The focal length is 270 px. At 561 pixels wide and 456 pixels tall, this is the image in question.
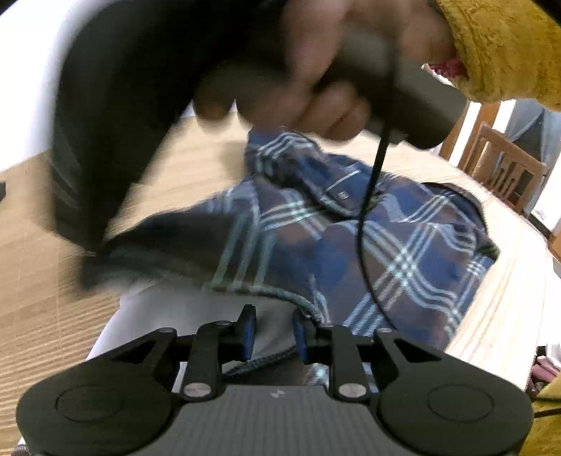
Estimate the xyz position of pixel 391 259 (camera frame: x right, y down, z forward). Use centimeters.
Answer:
(10.6, 2.8, 23.7)

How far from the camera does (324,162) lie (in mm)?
354

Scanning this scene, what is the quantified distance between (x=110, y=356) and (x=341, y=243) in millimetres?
214

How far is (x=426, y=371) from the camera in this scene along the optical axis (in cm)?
5.9

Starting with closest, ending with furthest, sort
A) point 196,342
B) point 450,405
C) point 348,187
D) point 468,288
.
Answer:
point 450,405
point 196,342
point 468,288
point 348,187

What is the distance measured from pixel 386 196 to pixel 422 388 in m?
0.314

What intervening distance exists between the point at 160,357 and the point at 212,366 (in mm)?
18

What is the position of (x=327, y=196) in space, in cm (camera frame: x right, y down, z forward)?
(5.7, -3.8, 31.8)

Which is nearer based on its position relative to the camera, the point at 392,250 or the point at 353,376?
the point at 353,376

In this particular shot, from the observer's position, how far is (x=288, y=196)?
0.321 m

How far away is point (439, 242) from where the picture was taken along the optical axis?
0.261 metres

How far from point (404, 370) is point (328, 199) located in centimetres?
26.4

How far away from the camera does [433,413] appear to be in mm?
43

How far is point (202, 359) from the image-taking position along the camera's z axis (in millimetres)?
71

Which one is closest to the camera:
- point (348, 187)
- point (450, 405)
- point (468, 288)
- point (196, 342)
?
point (450, 405)

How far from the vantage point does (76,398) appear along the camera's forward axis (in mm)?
42

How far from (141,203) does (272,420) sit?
1.047ft

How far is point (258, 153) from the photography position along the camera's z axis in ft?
1.190

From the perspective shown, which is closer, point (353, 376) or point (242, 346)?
point (353, 376)

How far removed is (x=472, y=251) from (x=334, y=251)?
197 mm

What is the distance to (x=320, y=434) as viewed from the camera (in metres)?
0.042

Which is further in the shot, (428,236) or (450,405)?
(428,236)

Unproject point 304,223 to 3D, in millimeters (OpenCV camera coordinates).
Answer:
(26, -4, 285)
